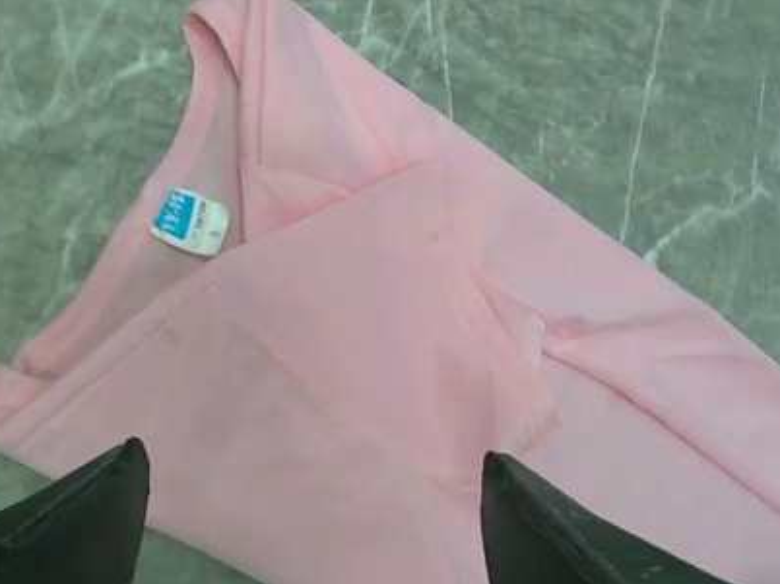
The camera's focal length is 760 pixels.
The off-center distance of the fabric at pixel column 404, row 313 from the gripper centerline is 3.3 cm to the right.
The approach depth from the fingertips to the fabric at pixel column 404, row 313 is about 17.7 cm.
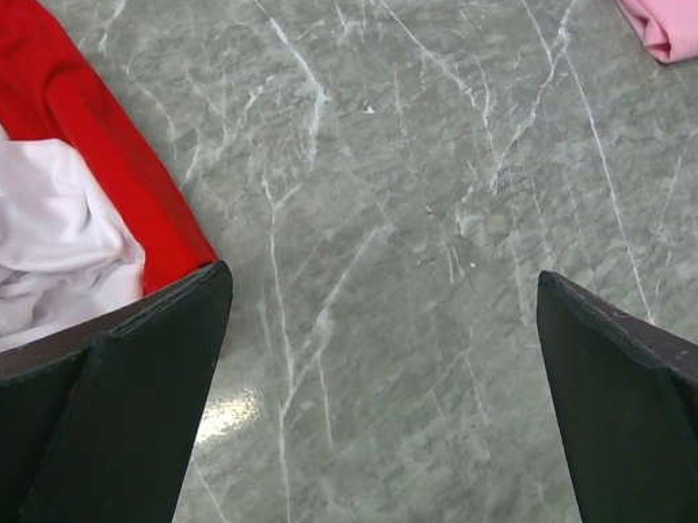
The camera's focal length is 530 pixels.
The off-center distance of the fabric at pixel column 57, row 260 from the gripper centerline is 18.4 cm to the left.
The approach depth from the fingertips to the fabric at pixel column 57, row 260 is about 8.0 cm.
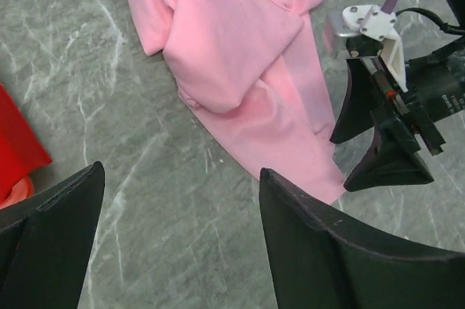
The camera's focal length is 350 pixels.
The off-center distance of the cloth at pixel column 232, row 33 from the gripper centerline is 4.5 cm to the right.
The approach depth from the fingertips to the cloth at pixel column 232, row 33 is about 25.0 cm.
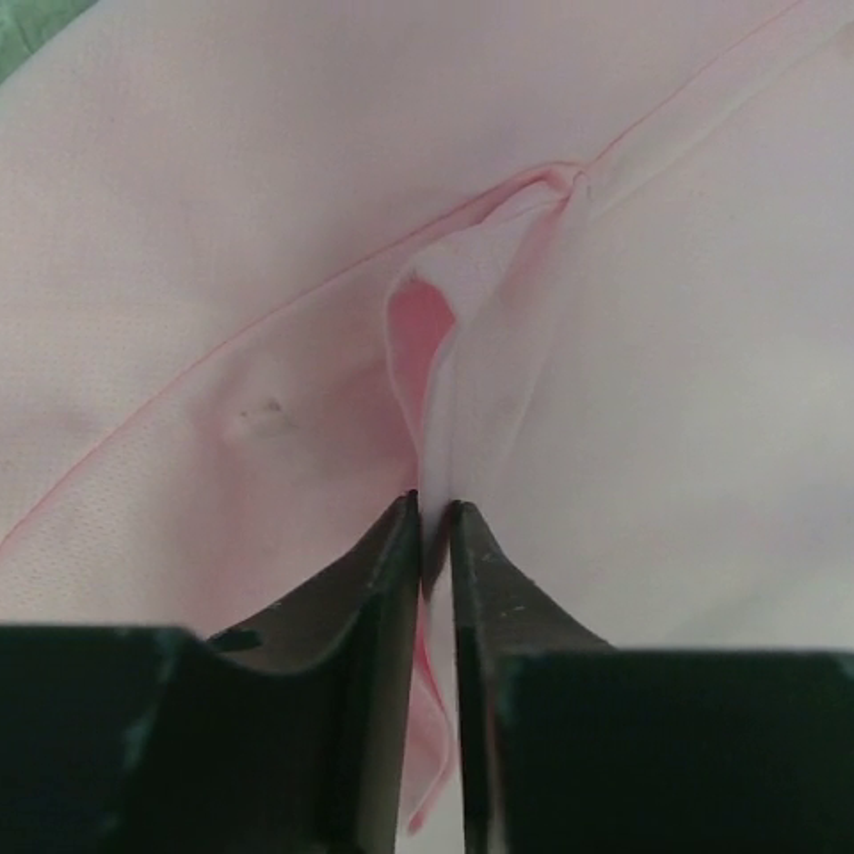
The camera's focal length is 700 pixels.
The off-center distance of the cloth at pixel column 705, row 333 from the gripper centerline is 6.9 cm to the right.
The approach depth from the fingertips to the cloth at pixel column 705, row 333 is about 5.6 cm.
